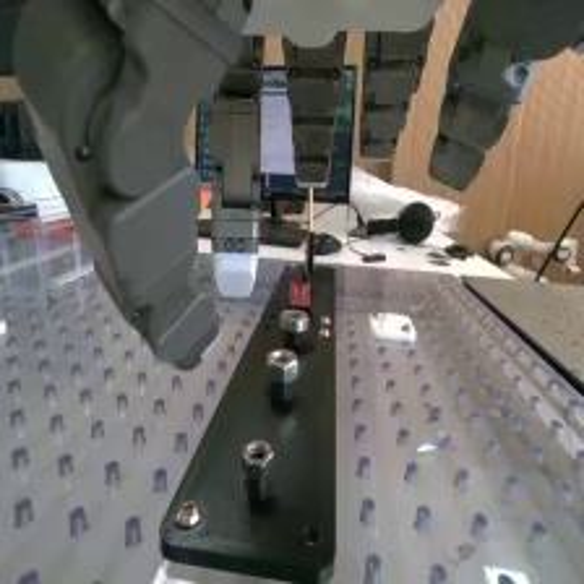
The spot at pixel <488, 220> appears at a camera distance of 261.9 centimetres.
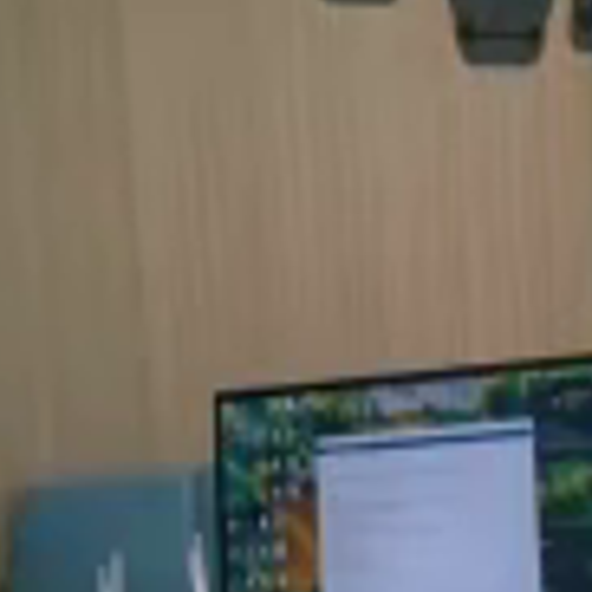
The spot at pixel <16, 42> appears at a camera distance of 305.0 centimetres.
